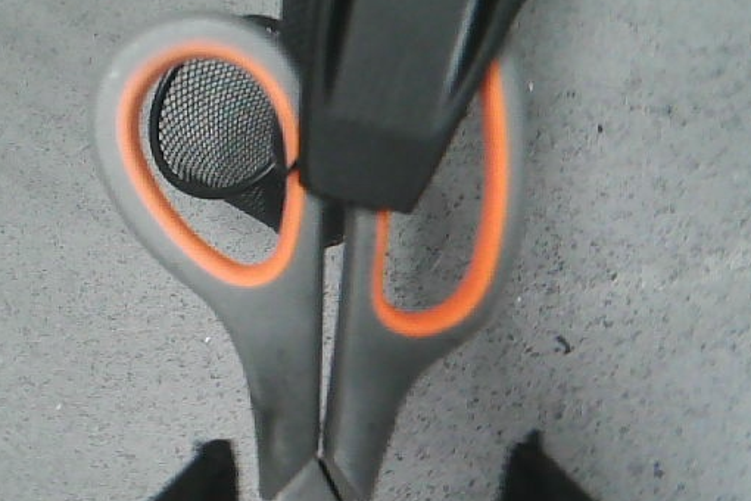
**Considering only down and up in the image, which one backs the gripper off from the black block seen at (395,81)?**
down

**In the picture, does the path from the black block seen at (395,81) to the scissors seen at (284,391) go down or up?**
down

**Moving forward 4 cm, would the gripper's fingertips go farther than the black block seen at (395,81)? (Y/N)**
Y

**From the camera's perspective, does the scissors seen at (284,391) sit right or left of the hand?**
left

